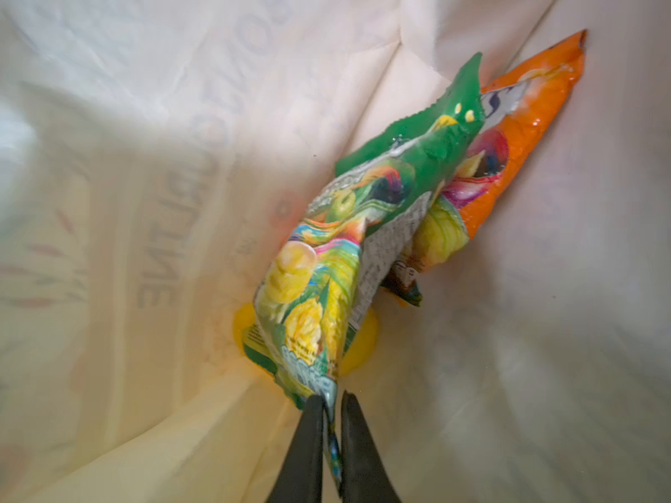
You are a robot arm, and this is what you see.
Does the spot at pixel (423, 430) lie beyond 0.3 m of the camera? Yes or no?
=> no
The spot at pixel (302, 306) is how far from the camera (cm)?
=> 11.3 cm
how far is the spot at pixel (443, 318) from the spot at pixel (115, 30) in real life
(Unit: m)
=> 0.217 m
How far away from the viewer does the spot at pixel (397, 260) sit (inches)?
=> 6.1 in
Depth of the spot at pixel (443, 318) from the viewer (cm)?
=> 15.8 cm
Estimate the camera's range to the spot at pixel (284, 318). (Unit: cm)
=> 11.8 cm
